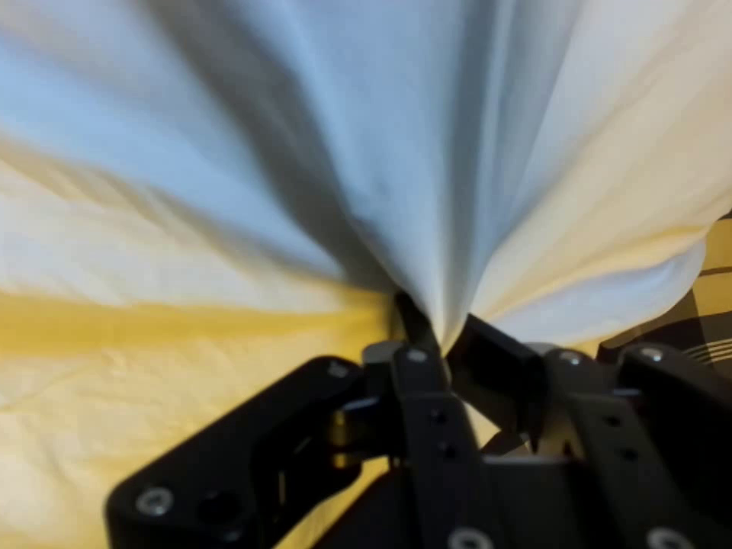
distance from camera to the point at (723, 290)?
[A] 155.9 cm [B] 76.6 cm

[B]

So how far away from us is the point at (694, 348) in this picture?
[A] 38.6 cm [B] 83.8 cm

[B]

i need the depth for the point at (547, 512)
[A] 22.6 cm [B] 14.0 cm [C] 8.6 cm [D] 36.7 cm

[C]

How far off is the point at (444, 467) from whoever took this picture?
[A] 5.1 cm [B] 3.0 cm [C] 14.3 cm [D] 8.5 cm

[D]

